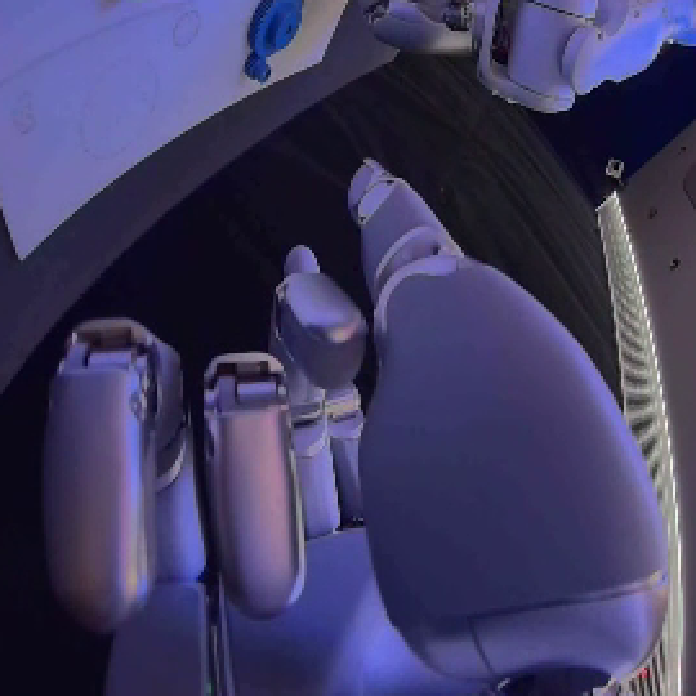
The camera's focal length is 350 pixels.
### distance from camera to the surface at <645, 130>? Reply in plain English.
From the look of it, the surface at <645, 130> is 1.98 metres from the camera.

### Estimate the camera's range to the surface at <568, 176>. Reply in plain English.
Along the camera's viewing axis, the surface at <568, 176> is 2.30 metres out.

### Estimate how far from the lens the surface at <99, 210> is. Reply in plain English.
Looking through the camera, the surface at <99, 210> is about 0.23 metres away.

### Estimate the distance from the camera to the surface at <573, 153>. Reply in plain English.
The image puts the surface at <573, 153> at a depth of 2.39 metres.

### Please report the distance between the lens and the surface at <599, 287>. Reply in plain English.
Relative to the camera, the surface at <599, 287> sits at a depth of 1.80 metres.

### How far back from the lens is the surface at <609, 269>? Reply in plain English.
From the look of it, the surface at <609, 269> is 1.98 metres from the camera.

